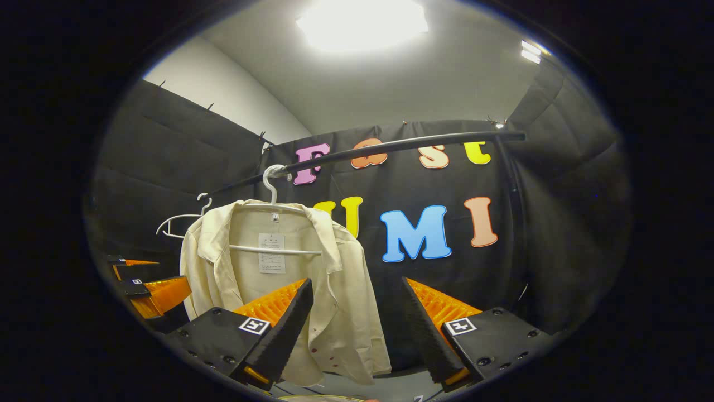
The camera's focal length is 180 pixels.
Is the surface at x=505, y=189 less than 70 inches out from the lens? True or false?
True.

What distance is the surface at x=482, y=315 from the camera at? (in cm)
Around 6 centimeters.

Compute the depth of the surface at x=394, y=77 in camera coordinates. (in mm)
Around 1634 millimeters.

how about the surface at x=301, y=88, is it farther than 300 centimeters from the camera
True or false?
False.

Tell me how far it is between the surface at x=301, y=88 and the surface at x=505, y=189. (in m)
Around 2.56 meters.

